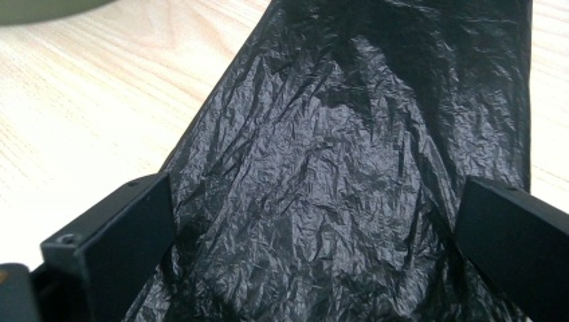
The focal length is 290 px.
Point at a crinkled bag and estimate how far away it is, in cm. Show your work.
Position in the image: (349, 175)
Edge pixels: (165, 161), (529, 161)
Size in the image = 529 - 165 = 364 px
Real size ~ 14.1 cm
Distance from the camera = focal length * real size / size in the image = 290 * 14.1 / 364 = 11.2 cm
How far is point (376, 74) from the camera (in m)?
0.136
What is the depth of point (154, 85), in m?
0.129
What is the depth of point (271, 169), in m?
0.113
